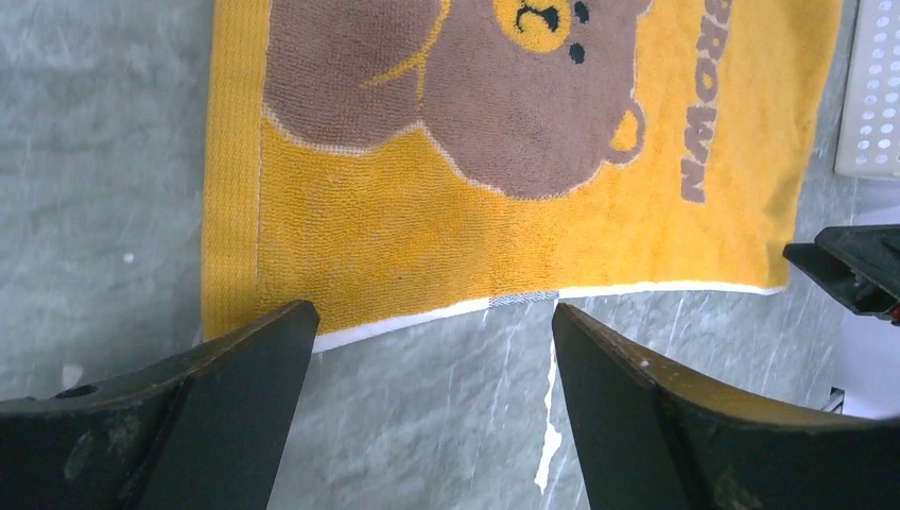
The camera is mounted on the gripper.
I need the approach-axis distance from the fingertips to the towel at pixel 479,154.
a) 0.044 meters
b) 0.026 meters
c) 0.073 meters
c) 0.073 meters
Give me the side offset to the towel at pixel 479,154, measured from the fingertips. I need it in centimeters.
1.8 centimeters to the right
